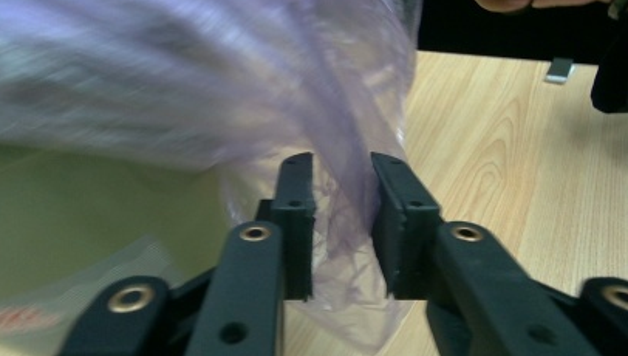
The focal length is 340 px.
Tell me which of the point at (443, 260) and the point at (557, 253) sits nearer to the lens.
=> The point at (443, 260).
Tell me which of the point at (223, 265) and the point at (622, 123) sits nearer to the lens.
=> The point at (223, 265).
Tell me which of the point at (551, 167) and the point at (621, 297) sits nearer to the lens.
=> The point at (621, 297).
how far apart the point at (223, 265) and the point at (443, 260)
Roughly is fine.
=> ~4 centimetres.
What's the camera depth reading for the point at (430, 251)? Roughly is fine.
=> ~8 centimetres.
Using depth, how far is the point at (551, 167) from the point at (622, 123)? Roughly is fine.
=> ~10 centimetres.
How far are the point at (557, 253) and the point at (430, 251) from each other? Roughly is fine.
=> ~21 centimetres.
